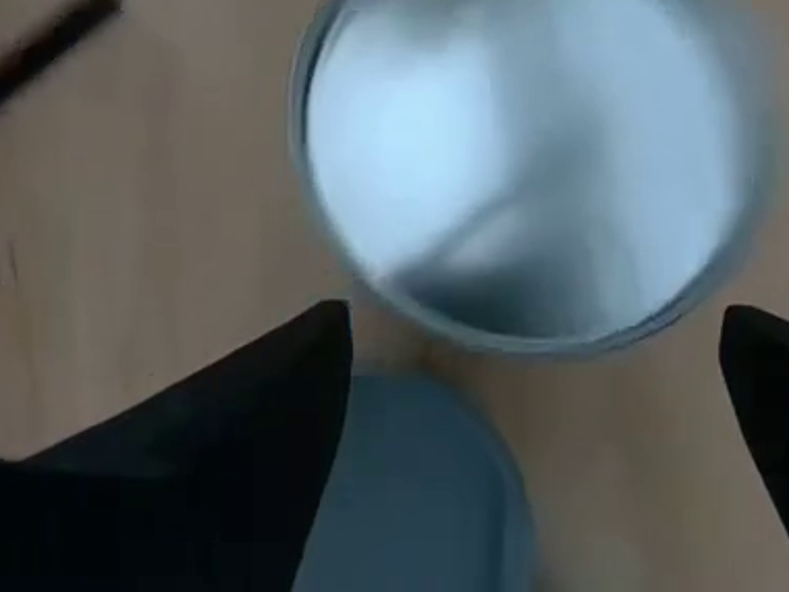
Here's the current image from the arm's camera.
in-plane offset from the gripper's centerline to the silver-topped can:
Left 0 cm, up 3 cm.
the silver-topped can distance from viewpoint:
10 cm.
